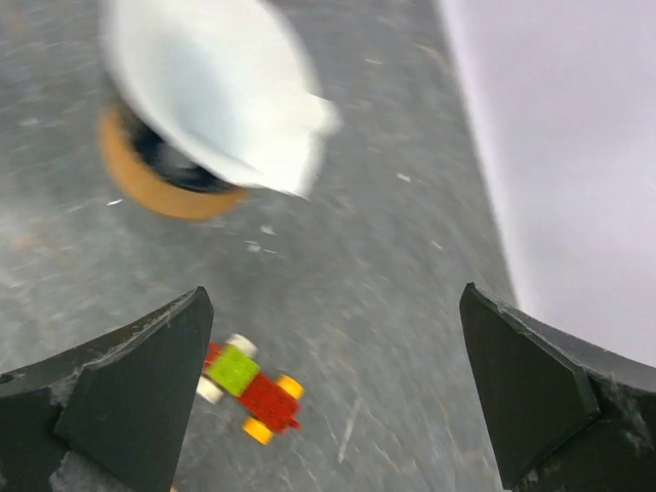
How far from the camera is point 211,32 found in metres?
0.229

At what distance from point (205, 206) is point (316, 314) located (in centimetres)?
22.0

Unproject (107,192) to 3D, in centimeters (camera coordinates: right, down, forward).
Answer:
(-19.8, -4.8, 40.2)

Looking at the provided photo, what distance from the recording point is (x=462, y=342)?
22.57 inches

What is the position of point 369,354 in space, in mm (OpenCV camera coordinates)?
(48, 123, 503)

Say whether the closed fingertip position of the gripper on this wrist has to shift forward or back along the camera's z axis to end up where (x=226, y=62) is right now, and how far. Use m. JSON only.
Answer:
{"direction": "forward", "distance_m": 0.084}

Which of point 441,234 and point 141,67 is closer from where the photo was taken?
point 141,67

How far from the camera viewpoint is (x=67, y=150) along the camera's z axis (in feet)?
1.287

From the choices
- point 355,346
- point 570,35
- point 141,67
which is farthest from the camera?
point 570,35

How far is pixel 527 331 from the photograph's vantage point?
0.101 metres

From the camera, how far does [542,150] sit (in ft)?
1.937

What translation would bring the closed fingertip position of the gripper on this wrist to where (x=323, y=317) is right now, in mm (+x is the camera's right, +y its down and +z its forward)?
(-7, 60, 334)

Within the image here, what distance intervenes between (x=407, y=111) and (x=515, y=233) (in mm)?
238

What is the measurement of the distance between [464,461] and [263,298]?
331 millimetres

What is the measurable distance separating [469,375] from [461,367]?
0.018 m

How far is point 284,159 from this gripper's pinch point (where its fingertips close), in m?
0.100

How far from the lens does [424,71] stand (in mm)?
622

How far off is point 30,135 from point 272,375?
30.5 centimetres

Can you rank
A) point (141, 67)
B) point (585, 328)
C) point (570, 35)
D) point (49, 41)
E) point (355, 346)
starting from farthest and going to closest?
point (585, 328), point (570, 35), point (355, 346), point (49, 41), point (141, 67)

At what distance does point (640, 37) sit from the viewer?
0.473 m

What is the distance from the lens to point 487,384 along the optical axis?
0.123 meters

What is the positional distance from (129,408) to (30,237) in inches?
13.59

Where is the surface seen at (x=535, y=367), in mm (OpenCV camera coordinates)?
(44, 26, 92)

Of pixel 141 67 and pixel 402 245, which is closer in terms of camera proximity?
pixel 141 67

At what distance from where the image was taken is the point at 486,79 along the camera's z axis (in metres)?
0.643

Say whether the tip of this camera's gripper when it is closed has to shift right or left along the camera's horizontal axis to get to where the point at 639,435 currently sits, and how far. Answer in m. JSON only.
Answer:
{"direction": "right", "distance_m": 0.041}

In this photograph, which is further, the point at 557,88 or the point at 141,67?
the point at 557,88
